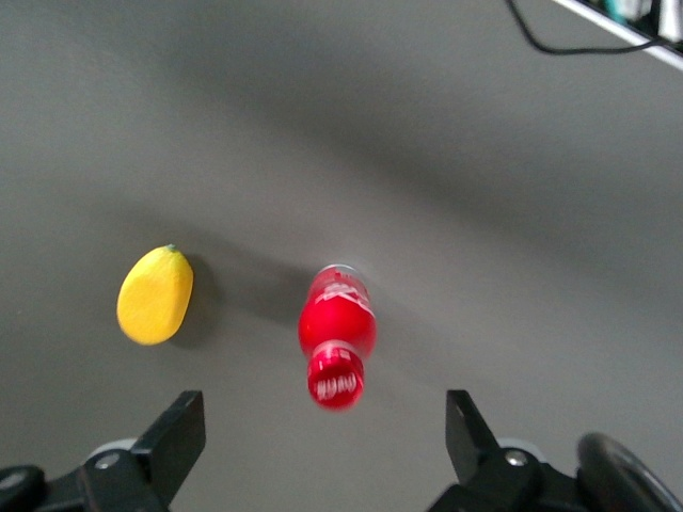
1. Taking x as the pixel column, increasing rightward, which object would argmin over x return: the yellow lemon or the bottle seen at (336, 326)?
The yellow lemon.
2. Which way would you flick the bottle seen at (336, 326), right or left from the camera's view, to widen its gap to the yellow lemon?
Right.
